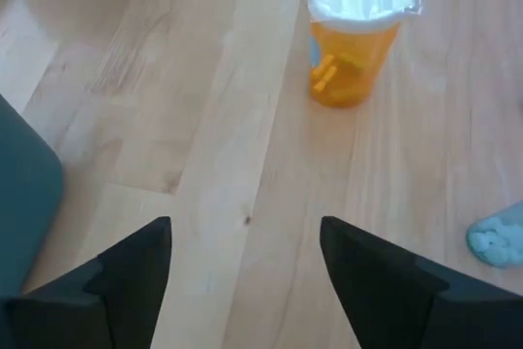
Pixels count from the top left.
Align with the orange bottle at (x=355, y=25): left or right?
Right.
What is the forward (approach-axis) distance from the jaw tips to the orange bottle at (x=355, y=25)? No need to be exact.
About 5 centimeters.
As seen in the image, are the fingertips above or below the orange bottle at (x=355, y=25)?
Below.
